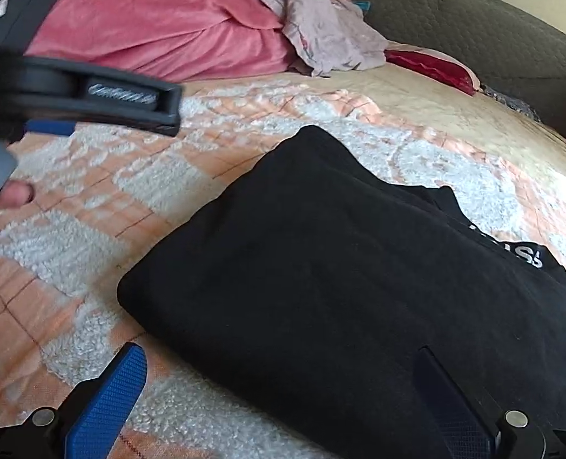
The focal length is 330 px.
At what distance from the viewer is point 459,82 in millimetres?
1172

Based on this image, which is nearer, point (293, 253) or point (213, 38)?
point (293, 253)

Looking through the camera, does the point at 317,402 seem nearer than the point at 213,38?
Yes

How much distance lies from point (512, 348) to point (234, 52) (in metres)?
0.68

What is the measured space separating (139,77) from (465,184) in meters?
0.39

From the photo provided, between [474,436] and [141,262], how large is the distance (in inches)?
6.42

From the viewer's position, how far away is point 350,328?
155mm

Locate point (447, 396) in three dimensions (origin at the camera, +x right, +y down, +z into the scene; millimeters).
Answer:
(48, 47, 78)

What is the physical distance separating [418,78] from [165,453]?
1.36 meters

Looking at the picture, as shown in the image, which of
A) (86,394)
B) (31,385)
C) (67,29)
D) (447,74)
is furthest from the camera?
(447,74)

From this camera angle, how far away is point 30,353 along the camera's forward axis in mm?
126

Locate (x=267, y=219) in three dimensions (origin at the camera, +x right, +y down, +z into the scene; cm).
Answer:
(-1.0, -0.6, 20.9)

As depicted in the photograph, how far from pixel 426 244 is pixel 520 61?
75.22 inches

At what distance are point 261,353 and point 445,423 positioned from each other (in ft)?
0.29

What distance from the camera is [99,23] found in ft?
1.29

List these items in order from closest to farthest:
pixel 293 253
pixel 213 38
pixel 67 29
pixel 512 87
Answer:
1. pixel 293 253
2. pixel 67 29
3. pixel 213 38
4. pixel 512 87

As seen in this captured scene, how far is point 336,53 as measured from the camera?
81.1 centimetres

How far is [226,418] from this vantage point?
127mm

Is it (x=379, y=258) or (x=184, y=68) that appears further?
(x=184, y=68)

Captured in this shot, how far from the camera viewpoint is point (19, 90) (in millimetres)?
81

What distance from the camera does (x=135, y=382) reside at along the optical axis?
0.306 ft

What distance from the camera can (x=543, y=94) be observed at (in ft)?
4.30

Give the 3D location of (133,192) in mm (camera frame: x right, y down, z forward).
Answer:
(-124, -32, 256)
